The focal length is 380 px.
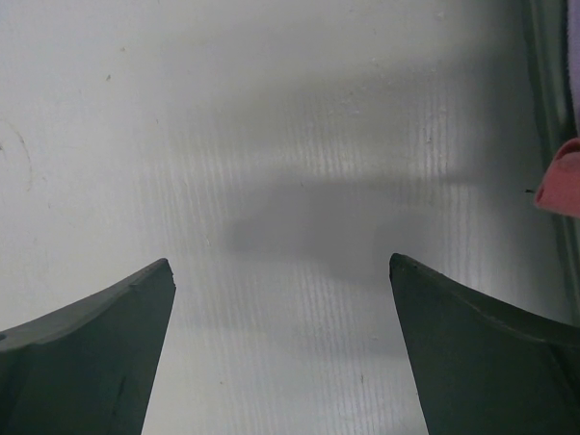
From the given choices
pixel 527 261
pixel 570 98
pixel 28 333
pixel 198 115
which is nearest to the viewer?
pixel 28 333

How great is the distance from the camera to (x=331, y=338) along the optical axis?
0.636 ft

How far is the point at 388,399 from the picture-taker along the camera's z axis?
19.2 centimetres

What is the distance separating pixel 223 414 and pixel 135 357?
0.129m

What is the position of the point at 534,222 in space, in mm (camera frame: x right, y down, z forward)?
(106, 2, 164)

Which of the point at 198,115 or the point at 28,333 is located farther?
the point at 198,115

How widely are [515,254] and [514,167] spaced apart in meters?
0.038

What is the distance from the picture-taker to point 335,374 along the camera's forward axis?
0.196 metres

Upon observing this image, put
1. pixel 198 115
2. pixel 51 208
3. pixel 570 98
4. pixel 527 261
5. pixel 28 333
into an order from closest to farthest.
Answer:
pixel 28 333 → pixel 570 98 → pixel 527 261 → pixel 198 115 → pixel 51 208

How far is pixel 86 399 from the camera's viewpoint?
8.3 cm

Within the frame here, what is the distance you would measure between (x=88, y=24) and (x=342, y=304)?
19.7 cm

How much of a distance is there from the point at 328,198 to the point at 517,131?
86 millimetres

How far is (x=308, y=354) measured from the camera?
0.650ft

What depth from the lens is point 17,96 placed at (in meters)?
0.212

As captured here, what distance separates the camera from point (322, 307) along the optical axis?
0.630 feet

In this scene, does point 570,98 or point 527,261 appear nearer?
point 570,98

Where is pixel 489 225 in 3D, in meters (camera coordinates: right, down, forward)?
(0.089, 0.004, 0.168)

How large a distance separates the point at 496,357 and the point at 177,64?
18.3cm

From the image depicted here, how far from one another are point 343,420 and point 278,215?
11.6 cm

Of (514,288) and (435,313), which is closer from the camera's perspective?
(435,313)

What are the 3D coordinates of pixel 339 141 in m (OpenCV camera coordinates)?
(0.023, -0.035, 0.177)

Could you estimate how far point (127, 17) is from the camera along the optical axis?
7.48 inches

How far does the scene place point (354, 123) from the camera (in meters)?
0.174
